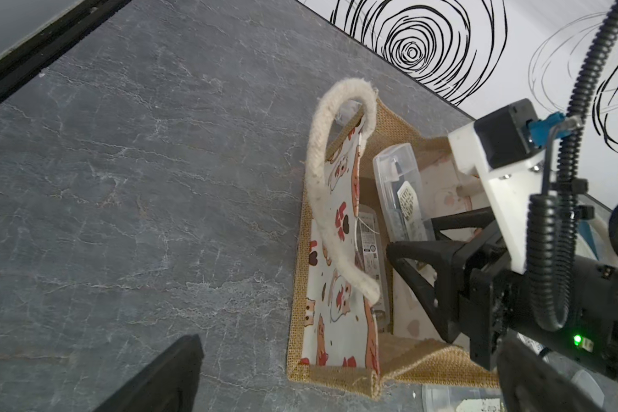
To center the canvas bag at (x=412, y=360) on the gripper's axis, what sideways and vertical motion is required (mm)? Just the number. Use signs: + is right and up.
[39, -97]

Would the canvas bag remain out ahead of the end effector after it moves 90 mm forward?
no

